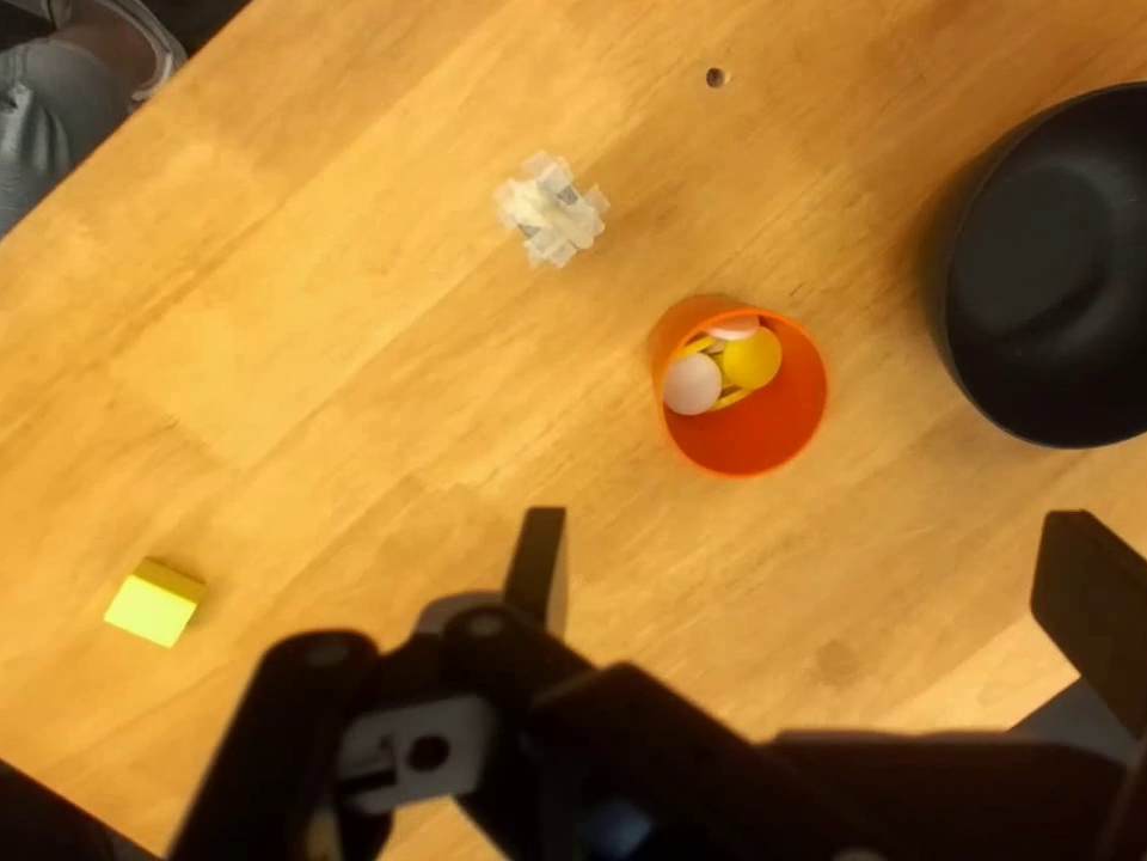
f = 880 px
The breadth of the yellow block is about 1.5 in.
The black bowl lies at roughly 18.2 in from the camera.
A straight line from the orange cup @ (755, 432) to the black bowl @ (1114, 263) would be 8.7 in long.
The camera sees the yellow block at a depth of 17.2 in.
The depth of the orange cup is 16.2 in.
